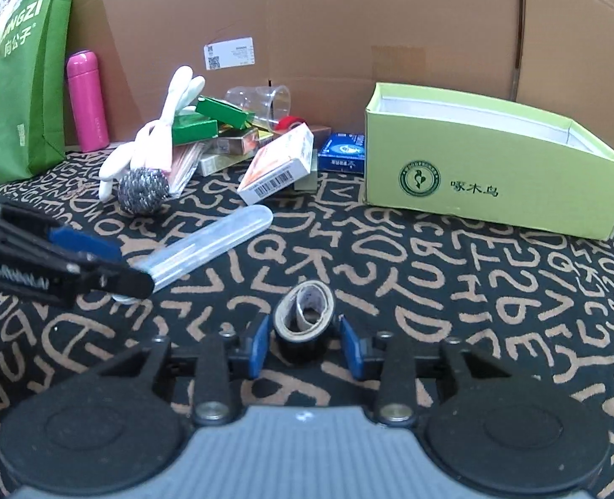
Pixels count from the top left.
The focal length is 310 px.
- Give the depth of the spot at (105, 190) relative to the camera. (Unit: millimeters) Format: JSON
- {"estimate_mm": 270}
- Let me check the distance from the spot at (380, 269) to the spot at (191, 334). (Unit: millimeters) Format: JSON
- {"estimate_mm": 127}
- Would you say the spot at (191, 334) or the spot at (380, 269) is farther from the camera? Format: JSON
- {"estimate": "spot at (380, 269)"}
- Estimate the camera's range to the spot at (375, 191). (Unit: millimeters) Format: JSON
- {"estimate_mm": 266}
- how far away is the spot at (559, 278) from the camera in this shot
(Unit: millimeters) Format: JSON
- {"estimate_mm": 188}
- How far away does the spot at (266, 115) sit from the point where this was shot? (Unit: millimeters) Format: JSON
- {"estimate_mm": 362}
- Guess how far the spot at (530, 286) is from the lens. (Unit: millimeters) Format: JSON
- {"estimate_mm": 186}
- How far does the spot at (375, 191) sit from the spot at (105, 190)? (Unit: millimeters) Format: JSON
- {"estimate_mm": 266}
